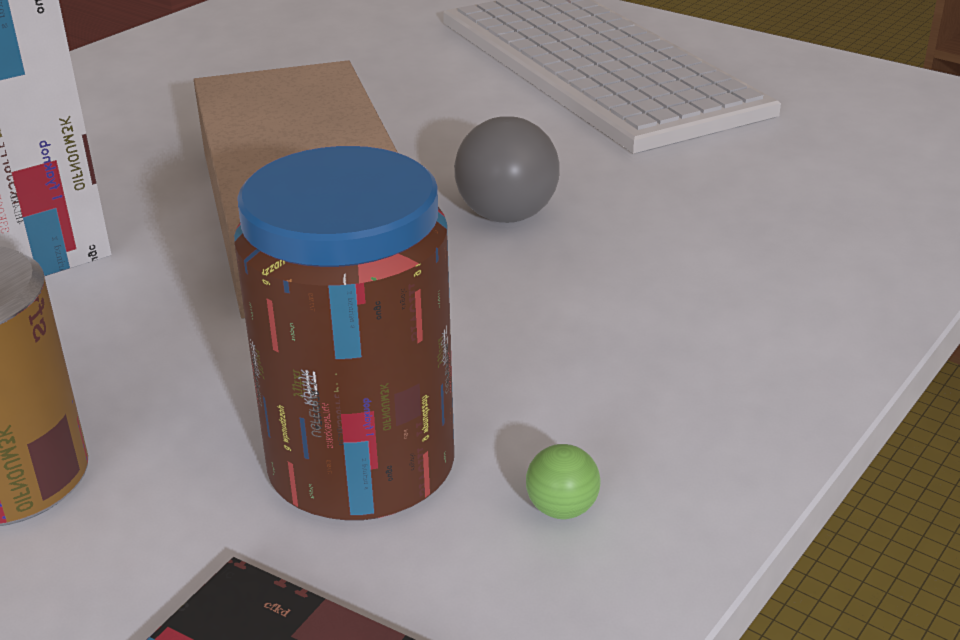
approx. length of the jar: 165 millimetres
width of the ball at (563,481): 33 millimetres
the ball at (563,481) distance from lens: 535 millimetres
